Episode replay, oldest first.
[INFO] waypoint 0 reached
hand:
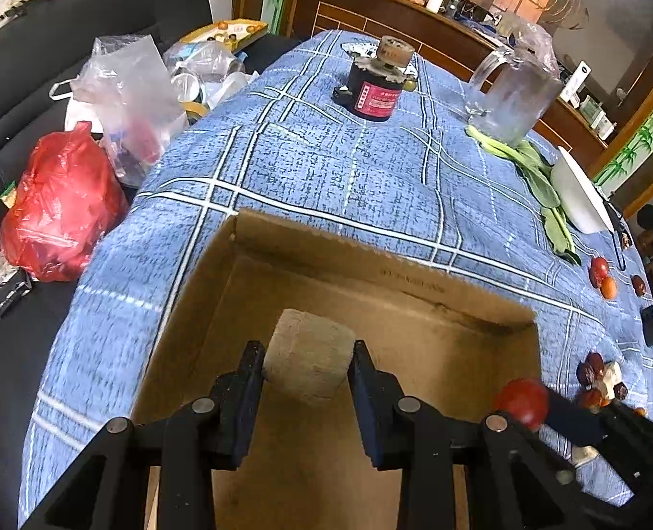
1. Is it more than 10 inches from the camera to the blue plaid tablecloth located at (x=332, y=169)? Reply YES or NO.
NO.
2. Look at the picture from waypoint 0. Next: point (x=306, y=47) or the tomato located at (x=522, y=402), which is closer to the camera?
The tomato located at (x=522, y=402).
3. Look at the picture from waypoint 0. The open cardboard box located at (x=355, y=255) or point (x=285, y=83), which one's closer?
The open cardboard box located at (x=355, y=255).
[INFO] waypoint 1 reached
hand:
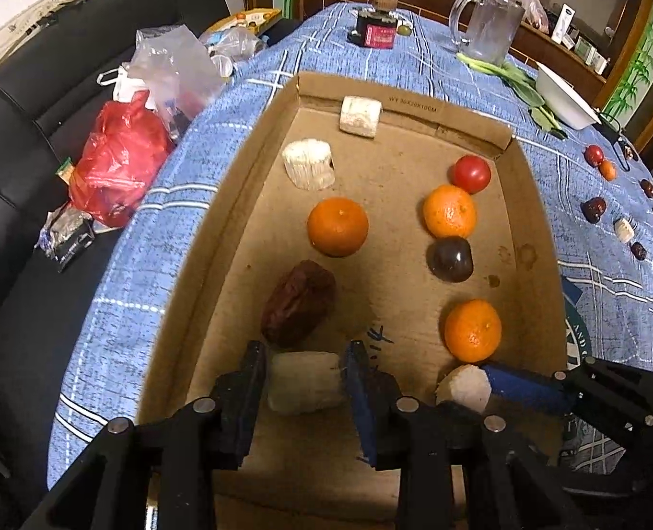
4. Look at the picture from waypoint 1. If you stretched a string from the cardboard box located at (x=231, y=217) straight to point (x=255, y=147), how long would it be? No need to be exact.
2 inches.
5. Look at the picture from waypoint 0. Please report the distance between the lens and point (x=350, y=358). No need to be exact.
4 inches.
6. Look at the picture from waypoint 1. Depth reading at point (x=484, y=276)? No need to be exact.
7 inches.
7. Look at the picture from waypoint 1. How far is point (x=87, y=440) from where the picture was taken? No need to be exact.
4 inches.
